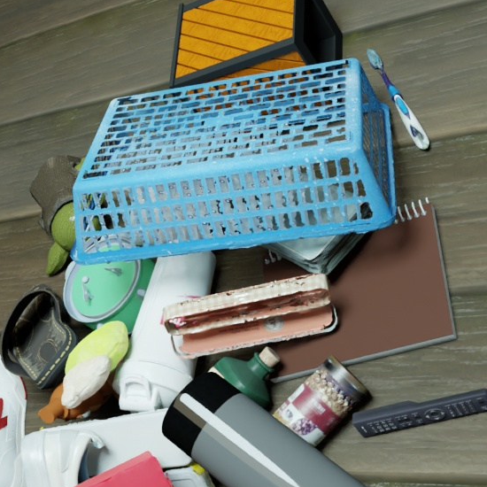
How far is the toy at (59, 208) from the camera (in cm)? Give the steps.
Opposite edges: (60, 156), (47, 275)
Real size ≈ 17.2 cm
Size in pixels = √((60 - 47)² + (275 - 156)²) = 120 px
Focal length ≈ 810 px
Depth = focal length · real size / size in pixels = 810 · 17.2 / 120 = 116.1 cm
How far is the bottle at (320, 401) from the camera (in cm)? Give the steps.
Opposite edges: (350, 371), (293, 431)
Real size ≈ 8.6 cm
Size in pixels = √((350 - 293)² + (431 - 371)²) = 83 px
Depth = focal length · real size / size in pixels = 810 · 8.6 / 83 = 83.9 cm
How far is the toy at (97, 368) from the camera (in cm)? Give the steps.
Opposite edges: (122, 322), (61, 404)
Real size ≈ 11.4 cm
Size in pixels = √((122 - 61)² + (404 - 322)²) = 102 px
Depth = focal length · real size / size in pixels = 810 · 11.4 / 102 = 90.5 cm
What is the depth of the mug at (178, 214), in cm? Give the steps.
Opposite edges: (131, 214), (208, 214)
Real size ≈ 9.9 cm
Size in pixels = 208 - 131 = 77 px
Depth = focal length · real size / size in pixels = 810 · 9.9 / 77 = 104.1 cm
